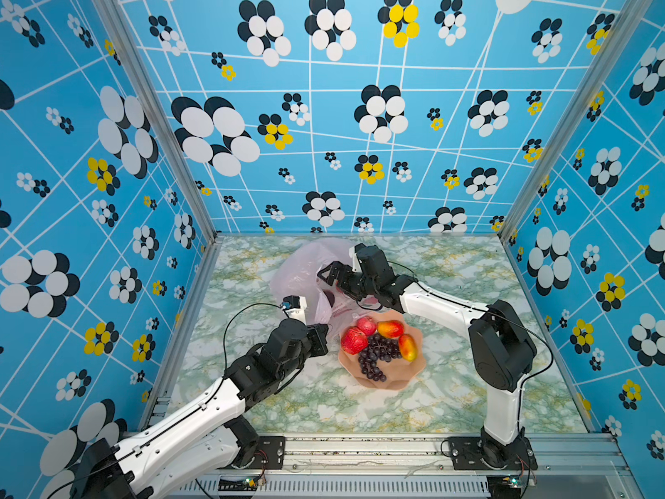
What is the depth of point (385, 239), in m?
1.221
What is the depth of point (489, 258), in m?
1.154
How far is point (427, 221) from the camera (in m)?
1.225
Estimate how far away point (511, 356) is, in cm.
51.2
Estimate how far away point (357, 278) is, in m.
0.792
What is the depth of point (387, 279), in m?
0.729
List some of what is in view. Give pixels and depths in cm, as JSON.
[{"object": "aluminium base rail", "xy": [358, 467], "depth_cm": 73.7}]
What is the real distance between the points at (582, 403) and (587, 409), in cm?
2.0
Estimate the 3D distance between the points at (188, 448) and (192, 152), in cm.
85.5
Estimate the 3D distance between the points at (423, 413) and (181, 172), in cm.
104.4
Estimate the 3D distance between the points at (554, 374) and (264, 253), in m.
1.017
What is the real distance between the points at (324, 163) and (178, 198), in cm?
51.0
